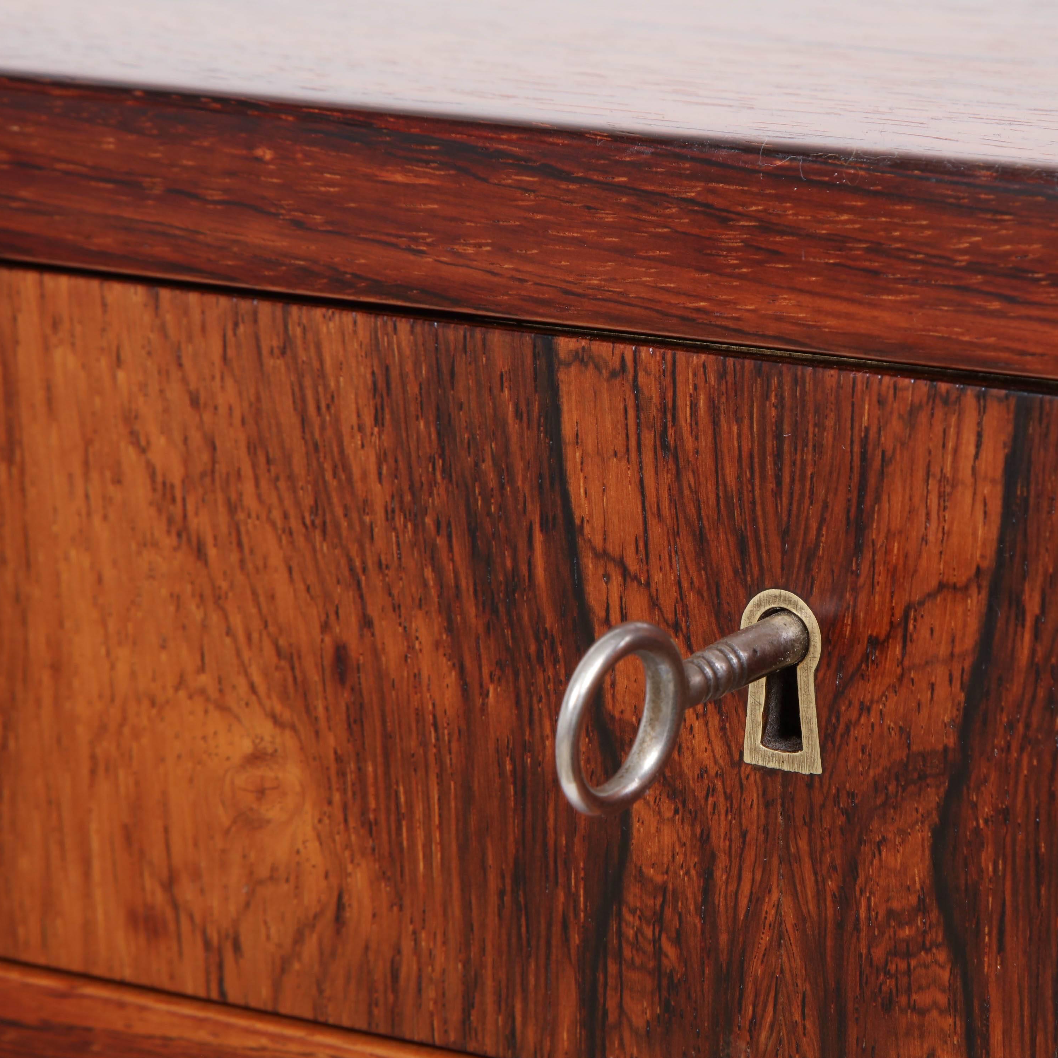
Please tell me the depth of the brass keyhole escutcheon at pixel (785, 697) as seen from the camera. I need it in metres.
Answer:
0.363 m.
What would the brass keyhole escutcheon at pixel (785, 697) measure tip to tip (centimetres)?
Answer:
2.4 cm.
